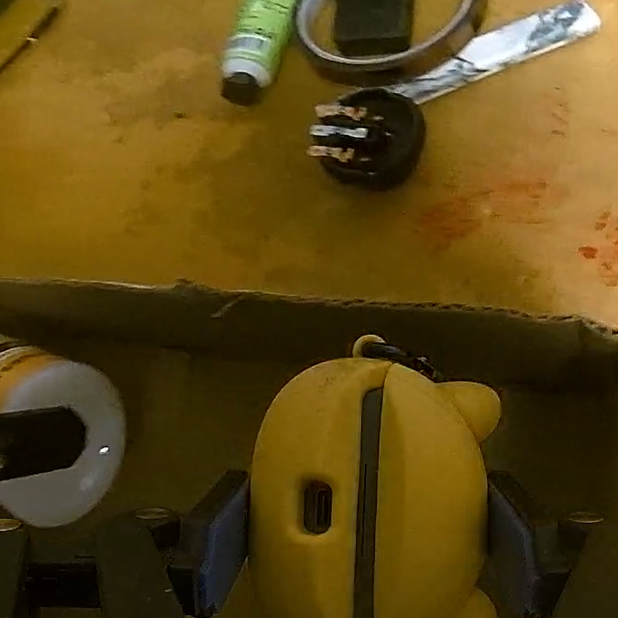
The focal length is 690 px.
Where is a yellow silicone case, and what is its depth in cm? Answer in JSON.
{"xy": [368, 509], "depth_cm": 11.6}
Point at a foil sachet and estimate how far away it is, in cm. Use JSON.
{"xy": [505, 50], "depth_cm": 25.3}
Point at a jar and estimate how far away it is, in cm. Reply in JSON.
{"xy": [86, 407], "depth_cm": 20.0}
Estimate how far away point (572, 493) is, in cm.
20.3
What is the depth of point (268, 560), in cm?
11.8
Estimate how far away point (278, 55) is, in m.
0.29
